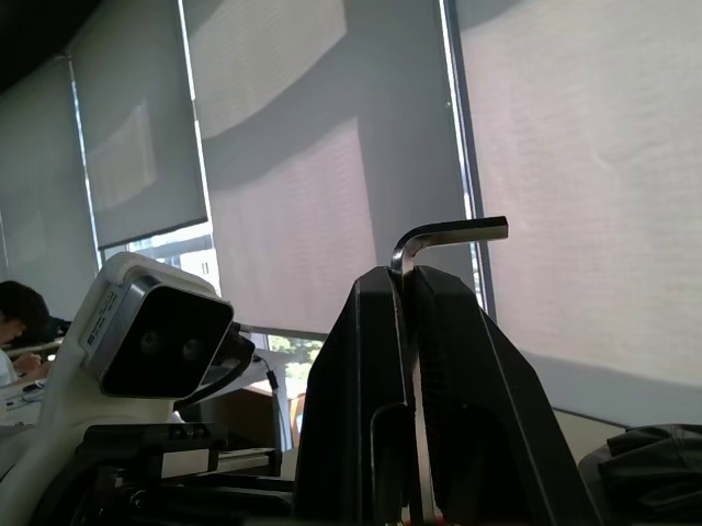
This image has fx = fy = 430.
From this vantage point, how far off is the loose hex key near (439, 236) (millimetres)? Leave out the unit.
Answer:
100
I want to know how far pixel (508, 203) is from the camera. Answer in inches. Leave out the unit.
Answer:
31.3
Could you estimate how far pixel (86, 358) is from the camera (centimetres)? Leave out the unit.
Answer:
14.0
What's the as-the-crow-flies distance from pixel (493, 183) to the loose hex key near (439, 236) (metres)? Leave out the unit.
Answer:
0.758
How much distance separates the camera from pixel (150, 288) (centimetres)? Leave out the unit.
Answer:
13.9
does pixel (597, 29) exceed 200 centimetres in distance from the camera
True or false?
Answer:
False.
